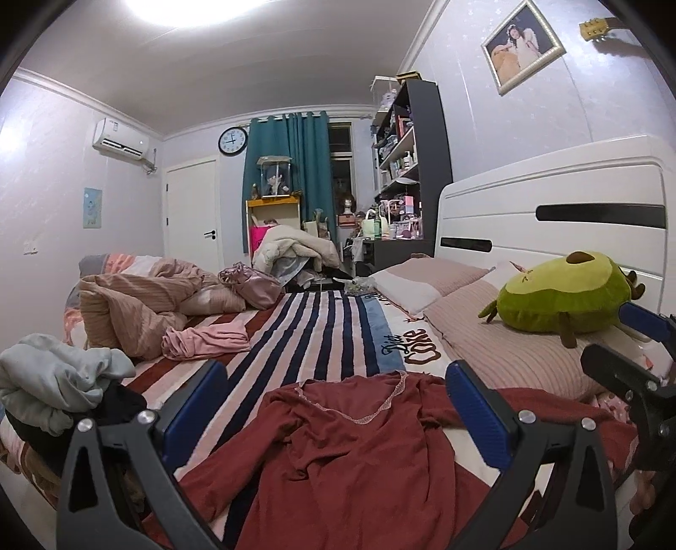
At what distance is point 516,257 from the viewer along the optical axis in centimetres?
82.2

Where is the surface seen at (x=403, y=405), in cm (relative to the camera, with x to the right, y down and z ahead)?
(11.9, 21.6, 42.4)

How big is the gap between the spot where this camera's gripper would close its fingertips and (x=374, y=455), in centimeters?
28.5

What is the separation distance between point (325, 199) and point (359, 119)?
4.126 feet

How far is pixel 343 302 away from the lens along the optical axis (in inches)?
49.68

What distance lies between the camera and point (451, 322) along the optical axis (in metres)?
0.711

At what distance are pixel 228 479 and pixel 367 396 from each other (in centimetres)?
31.0

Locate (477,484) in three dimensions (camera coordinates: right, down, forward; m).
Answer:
(0.182, 0.259, 0.226)

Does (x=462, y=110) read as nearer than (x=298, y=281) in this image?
Yes

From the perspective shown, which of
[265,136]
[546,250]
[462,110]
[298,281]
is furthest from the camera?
[265,136]

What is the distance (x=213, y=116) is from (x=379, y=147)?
230.4 centimetres

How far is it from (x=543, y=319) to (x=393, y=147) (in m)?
2.095

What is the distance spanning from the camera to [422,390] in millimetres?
444

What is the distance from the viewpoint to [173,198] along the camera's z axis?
2.972 metres

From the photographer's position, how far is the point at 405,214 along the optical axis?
220.3cm

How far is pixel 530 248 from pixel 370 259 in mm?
1136

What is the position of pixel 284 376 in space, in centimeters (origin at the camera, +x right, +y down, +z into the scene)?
(-12.9, 22.1, 59.9)

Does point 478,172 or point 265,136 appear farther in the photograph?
point 265,136

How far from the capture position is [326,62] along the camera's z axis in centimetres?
192.1

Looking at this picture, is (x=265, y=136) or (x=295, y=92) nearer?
(x=295, y=92)

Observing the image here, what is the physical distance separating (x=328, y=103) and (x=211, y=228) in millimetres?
2272

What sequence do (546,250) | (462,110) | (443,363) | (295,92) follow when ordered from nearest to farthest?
(443,363)
(546,250)
(462,110)
(295,92)

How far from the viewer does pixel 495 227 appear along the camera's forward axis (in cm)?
95.9

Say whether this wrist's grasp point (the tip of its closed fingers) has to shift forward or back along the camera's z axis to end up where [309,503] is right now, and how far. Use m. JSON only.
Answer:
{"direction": "forward", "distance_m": 0.104}

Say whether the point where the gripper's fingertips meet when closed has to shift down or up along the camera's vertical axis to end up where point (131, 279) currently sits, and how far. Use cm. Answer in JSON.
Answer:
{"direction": "up", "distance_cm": 5.5}

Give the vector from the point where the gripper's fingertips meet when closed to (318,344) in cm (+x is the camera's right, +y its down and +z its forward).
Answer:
(-6.0, 14.7, 66.3)

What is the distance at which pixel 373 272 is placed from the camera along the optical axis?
1707 mm
